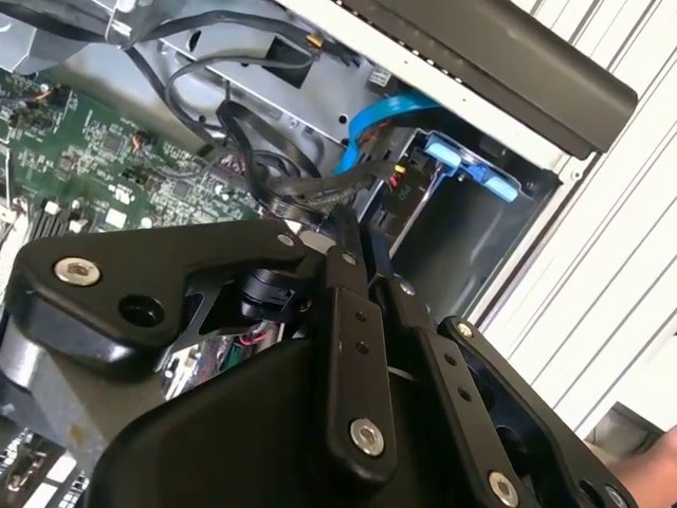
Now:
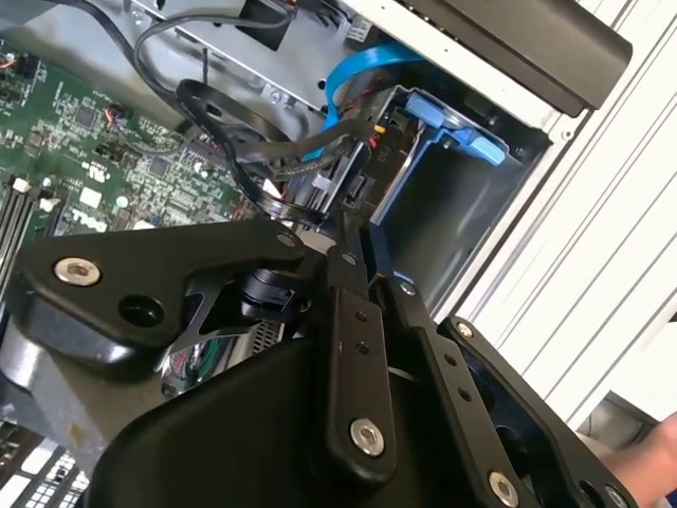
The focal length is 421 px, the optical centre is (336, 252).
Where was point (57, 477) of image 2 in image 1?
[77, 484]
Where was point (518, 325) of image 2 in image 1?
[526, 339]
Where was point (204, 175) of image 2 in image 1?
[225, 197]
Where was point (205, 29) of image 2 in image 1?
[233, 68]
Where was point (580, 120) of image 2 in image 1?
[588, 162]
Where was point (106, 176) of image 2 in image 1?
[131, 198]
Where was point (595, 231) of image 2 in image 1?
[600, 249]
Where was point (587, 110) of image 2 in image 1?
[595, 153]
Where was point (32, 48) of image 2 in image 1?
[64, 79]
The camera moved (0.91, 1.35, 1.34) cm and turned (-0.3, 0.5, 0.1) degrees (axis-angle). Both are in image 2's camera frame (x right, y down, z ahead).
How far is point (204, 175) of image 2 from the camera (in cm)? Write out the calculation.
Same point in image 1: (225, 197)
Lens distortion: small
Without the rotation = (225, 197) rotated by (0.3, -0.5, -0.1) degrees = (221, 195)
Disparity in y = 195 − 175 = 20 px
Pixels from centre = 195 − 252 = -57 px
Depth = (focal length × move down − pixels from centre × move ahead) / disparity = (421 × 1.35 − (-57) × 1.34) / 20 = (568.35 − (-76.38)) / 20 = 644.73 / 20 = 32.2 cm
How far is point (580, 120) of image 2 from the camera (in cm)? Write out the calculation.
Same point in image 1: (588, 162)
Lens distortion: small
Without the rotation = (588, 162) rotated by (0.3, -0.5, -0.1) degrees = (583, 160)
Disparity in y = 160 − 120 = 40 px
Pixels from centre = 160 − 252 = -92 px
Depth = (focal length × move down − pixels from centre × move ahead) / disparity = (421 × 1.35 − (-92) × 1.34) / 40 = (568.35 − (-123.28)) / 40 = 691.63 / 40 = 17.3 cm
